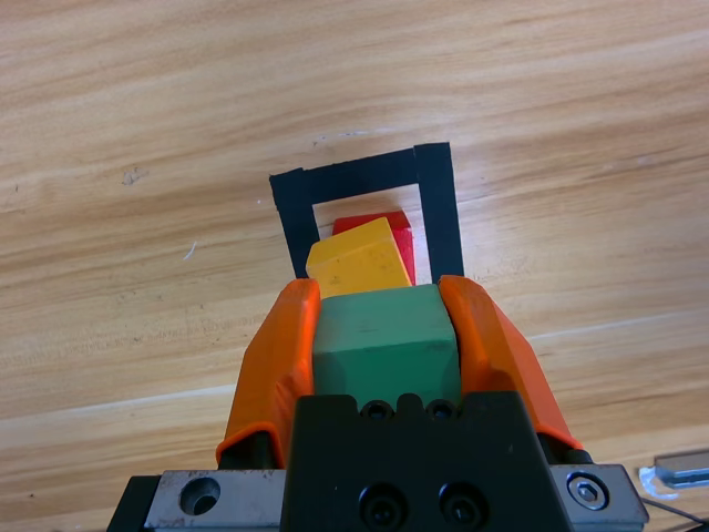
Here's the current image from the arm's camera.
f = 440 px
How far apart are the bare metal plate seen at (209, 498) and the point at (553, 320) in real space, point to point? Answer in centimetres. Answer: 24.9 cm.
Give the depth of the bare metal plate seen at (209, 498) relative to the camera. Answer in centimetres. Answer: 8.0 cm.
Where along the depth axis is the point at (499, 57), counting from the camera? Answer in centimetres. Answer: 22.6 cm.
From the camera, how far is the point at (527, 71)? Answer in centimetres. Answer: 22.8 cm.
Let me know the depth of the point at (553, 320). Answer in centimetres. Answer: 27.6 cm.
